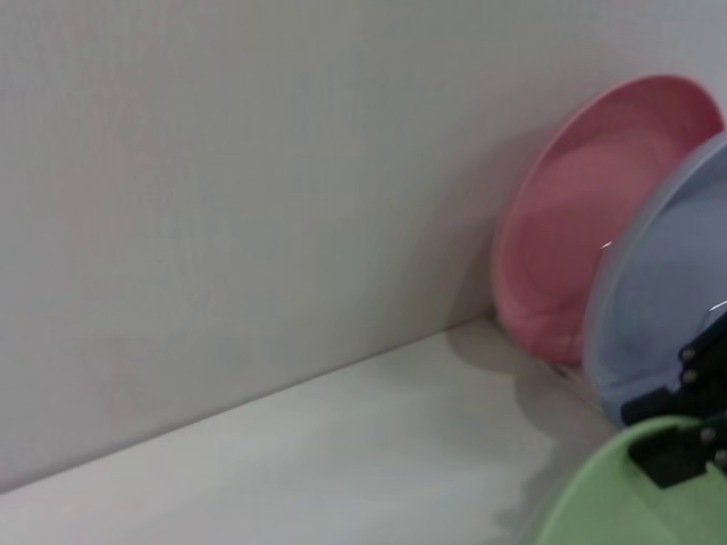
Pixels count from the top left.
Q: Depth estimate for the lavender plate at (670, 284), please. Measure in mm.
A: Roughly 408 mm from the viewpoint.
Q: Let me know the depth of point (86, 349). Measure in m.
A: Close to 0.389 m.
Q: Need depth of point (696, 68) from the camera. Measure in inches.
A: Point (696, 68) sits about 20.2 in away.
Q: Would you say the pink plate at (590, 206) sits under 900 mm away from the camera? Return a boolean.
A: true
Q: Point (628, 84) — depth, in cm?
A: Its depth is about 42.0 cm.
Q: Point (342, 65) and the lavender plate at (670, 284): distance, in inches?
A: The distance is about 9.0 in.
